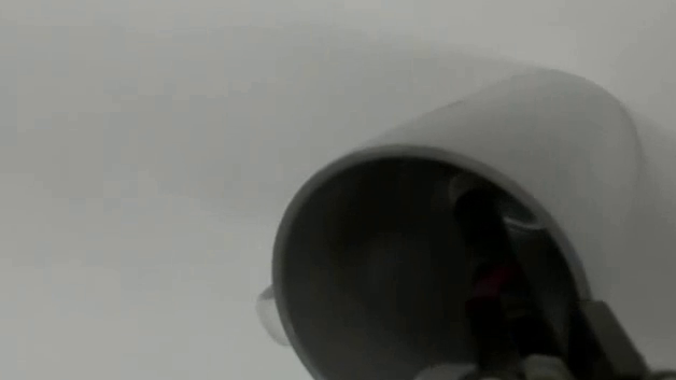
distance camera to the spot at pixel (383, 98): 32.0 cm
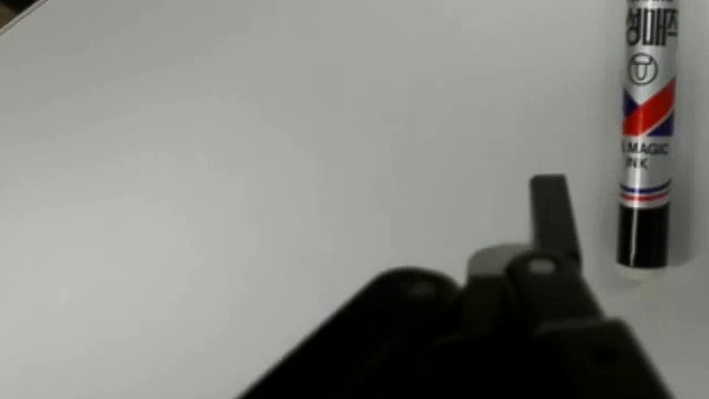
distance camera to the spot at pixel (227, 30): 29.0 cm
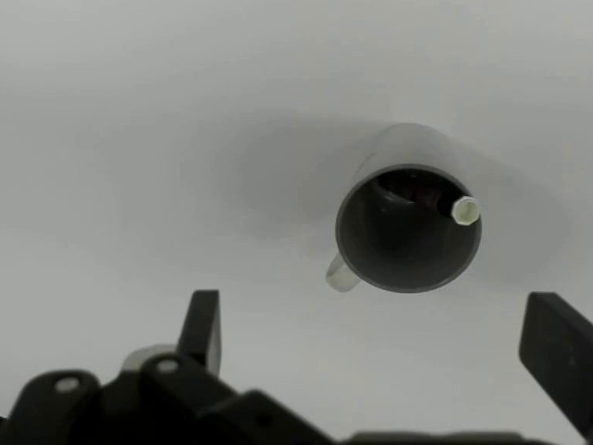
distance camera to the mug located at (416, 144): 37.5 cm
